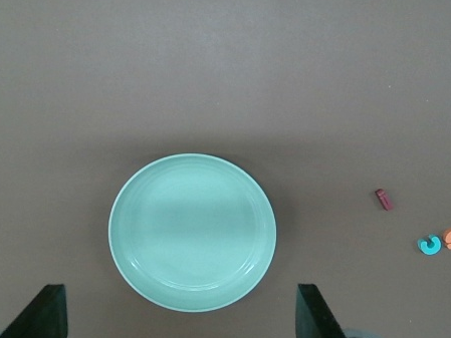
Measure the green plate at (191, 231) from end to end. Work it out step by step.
Real size ≈ 19.7 cm
Endpoints: (108, 232), (275, 232)
Size in the image = 275 - 108 = 167 px
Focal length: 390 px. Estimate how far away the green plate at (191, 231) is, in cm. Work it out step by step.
Depth = focal length · real size / size in the image = 390 · 19.7 / 167 = 46.0 cm
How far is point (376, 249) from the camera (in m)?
0.484
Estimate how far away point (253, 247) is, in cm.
47.7
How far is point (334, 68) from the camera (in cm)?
45.0
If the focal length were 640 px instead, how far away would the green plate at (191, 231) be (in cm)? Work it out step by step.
Depth = focal length · real size / size in the image = 640 · 19.7 / 167 = 75.5 cm
